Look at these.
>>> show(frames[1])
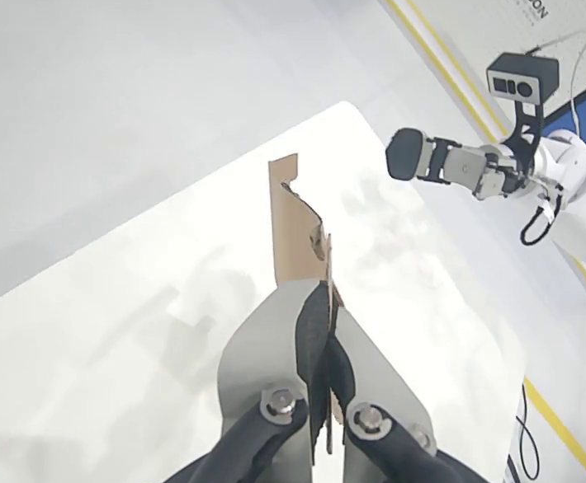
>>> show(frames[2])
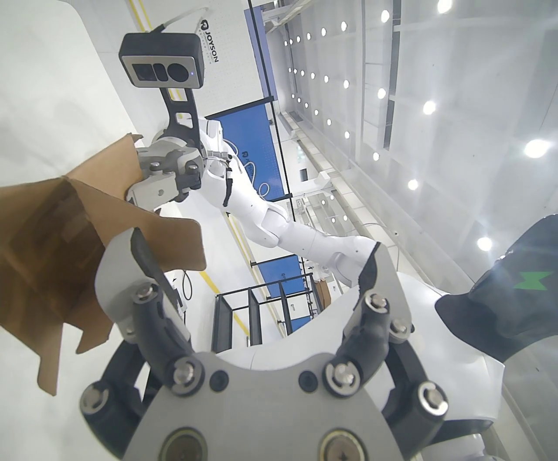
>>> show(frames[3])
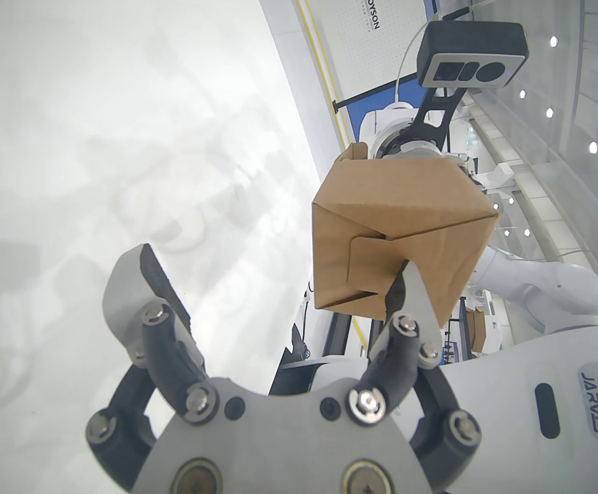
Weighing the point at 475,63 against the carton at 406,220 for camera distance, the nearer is the carton at 406,220.
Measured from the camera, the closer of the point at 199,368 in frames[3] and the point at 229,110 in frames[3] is the point at 199,368 in frames[3].
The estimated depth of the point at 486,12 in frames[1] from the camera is 258cm.
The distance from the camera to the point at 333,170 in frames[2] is 614cm.
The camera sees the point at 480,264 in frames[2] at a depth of 337cm.
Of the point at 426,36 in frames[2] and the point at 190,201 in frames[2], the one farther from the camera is the point at 426,36 in frames[2].
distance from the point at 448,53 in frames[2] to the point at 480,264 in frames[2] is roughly 338cm
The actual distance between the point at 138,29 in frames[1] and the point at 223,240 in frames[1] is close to 124cm.
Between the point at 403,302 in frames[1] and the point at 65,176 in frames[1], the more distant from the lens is the point at 65,176 in frames[1].
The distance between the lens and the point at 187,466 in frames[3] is 5cm.
